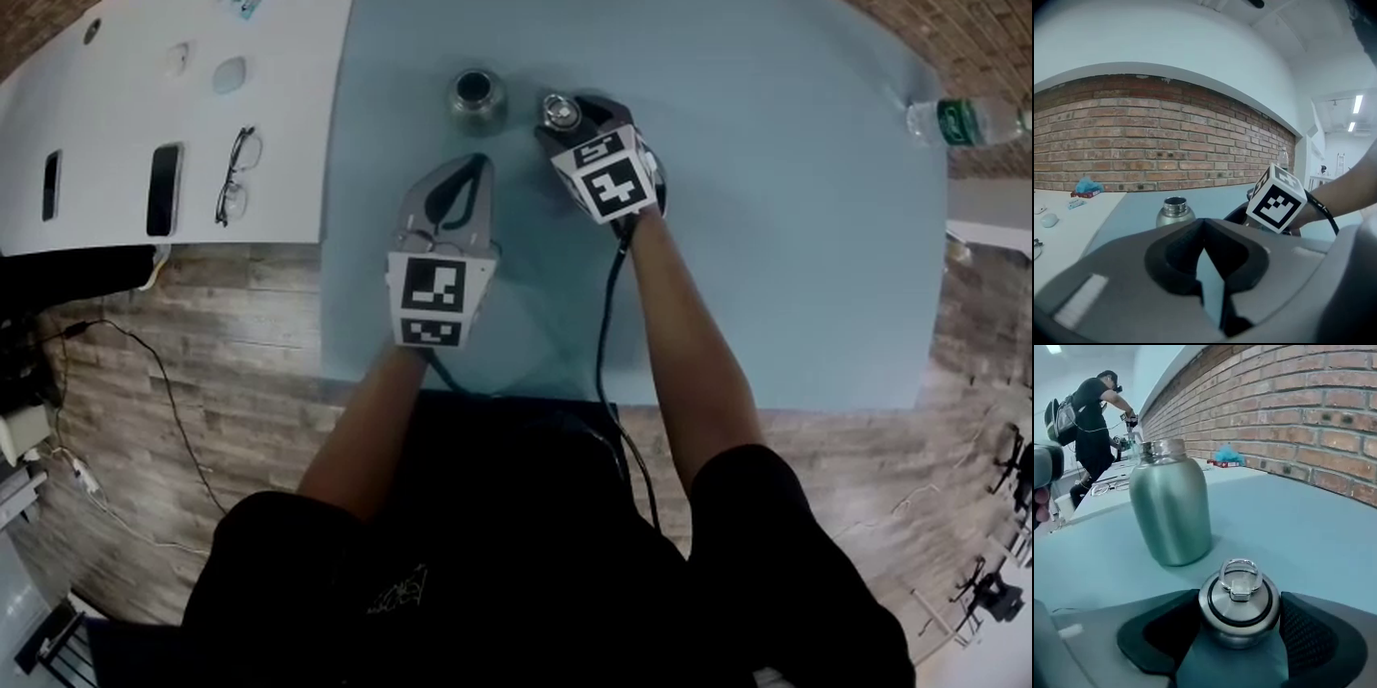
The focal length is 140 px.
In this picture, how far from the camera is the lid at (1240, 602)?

2.8 in

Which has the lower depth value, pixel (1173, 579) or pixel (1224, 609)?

pixel (1224, 609)

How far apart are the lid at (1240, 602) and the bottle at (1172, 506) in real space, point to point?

3.5 in

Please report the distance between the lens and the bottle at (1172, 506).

4.9 in

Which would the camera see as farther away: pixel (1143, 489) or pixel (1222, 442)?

pixel (1222, 442)

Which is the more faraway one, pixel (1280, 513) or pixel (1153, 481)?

pixel (1280, 513)

